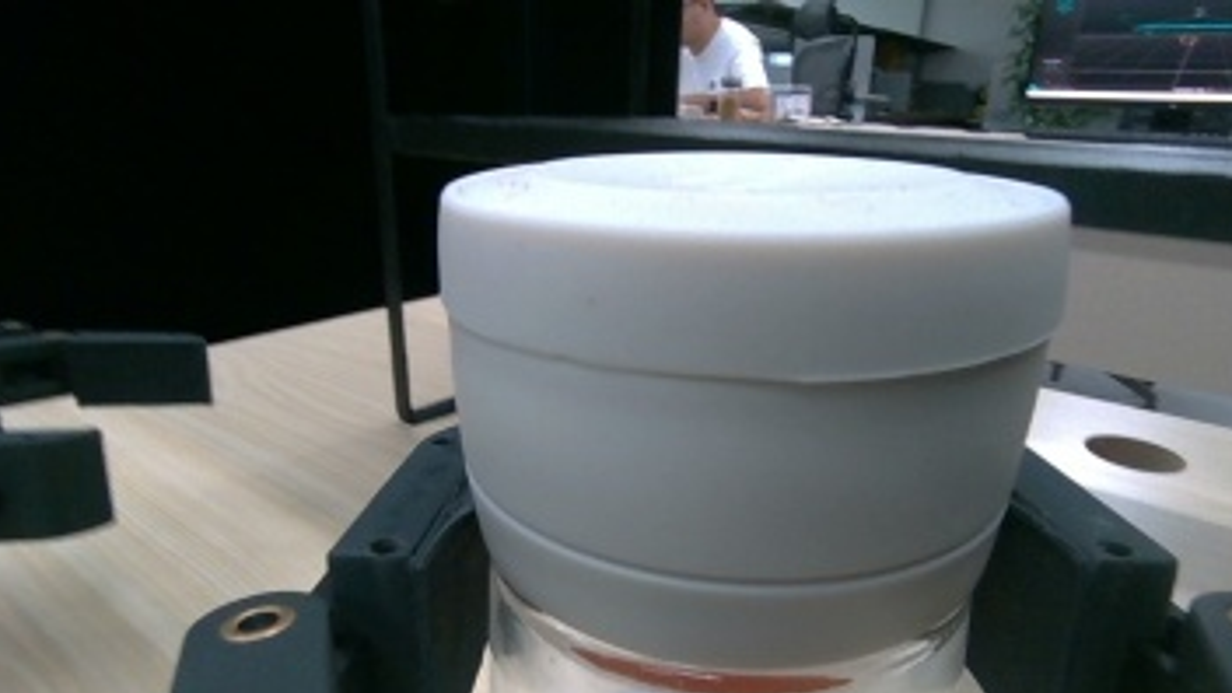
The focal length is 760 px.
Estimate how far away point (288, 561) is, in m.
0.31
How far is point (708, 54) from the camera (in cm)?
230.1
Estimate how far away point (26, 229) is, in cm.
103.1
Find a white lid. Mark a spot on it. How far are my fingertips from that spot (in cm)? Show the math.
Where the fingertips would meet: at (706, 464), depth: about 11.2 cm
White lid: at (901, 253), depth: about 5.1 cm
Ahead = object depth - fingertip depth = 5.1 - 11.2 = -6.1 cm
Right of the fingertips: about 0.8 cm
Down from the fingertips: about -1.8 cm
Distance = sqrt(ahead^2 + right^2 + down^2) = sqrt((-6.1)^2 + 0.8^2 + (-1.8)^2) = 6.4 cm
